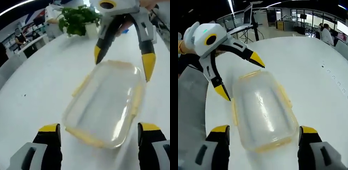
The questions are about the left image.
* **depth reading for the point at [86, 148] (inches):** 5.9
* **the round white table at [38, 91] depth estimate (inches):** 12.8
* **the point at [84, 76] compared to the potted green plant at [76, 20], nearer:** point at [84, 76]
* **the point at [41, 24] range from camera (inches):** 122.5
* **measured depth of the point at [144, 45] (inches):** 4.2
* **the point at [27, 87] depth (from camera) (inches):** 14.9
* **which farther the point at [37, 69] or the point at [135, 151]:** point at [37, 69]
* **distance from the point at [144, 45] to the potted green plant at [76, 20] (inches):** 20.2
